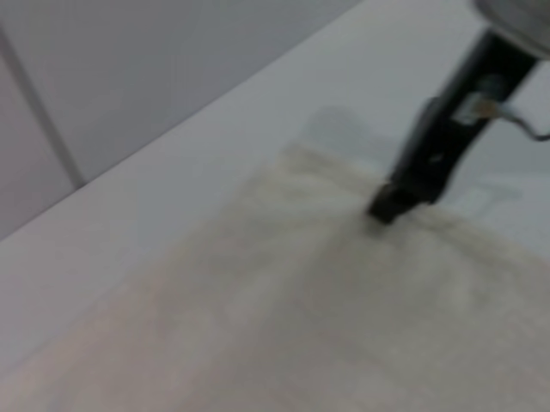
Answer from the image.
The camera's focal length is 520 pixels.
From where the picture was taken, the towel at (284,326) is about 0.32 m away.
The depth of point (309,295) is 0.34 m.
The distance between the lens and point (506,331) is 0.31 m.
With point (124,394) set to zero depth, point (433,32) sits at 0.25 m.
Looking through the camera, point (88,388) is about 0.31 m away.
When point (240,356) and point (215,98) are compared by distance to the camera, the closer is point (240,356).
